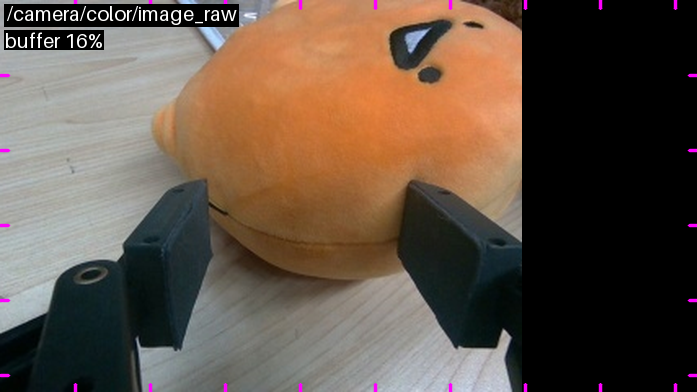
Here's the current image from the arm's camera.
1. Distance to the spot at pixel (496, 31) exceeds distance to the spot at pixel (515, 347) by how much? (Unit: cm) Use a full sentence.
Measured from the camera, the spot at pixel (496, 31) sits behind the spot at pixel (515, 347) by 3.7 centimetres.
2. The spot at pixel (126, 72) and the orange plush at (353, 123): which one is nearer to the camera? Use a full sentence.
Between the spot at pixel (126, 72) and the orange plush at (353, 123), the lens is nearest to the orange plush at (353, 123).
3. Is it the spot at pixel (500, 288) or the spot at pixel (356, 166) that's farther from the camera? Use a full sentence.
Checking the spot at pixel (500, 288) against the spot at pixel (356, 166), the farther from the camera turns out to be the spot at pixel (356, 166).
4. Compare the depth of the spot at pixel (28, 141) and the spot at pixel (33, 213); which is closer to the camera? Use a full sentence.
Out of the spot at pixel (28, 141) and the spot at pixel (33, 213), closest to the camera is the spot at pixel (33, 213).
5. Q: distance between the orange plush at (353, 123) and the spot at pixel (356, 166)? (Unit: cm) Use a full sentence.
The Euclidean distance from the orange plush at (353, 123) to the spot at pixel (356, 166) measures 1.2 centimetres.
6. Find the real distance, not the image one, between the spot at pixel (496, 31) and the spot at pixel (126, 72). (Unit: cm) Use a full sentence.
The direct distance between the spot at pixel (496, 31) and the spot at pixel (126, 72) works out to 21.9 centimetres.
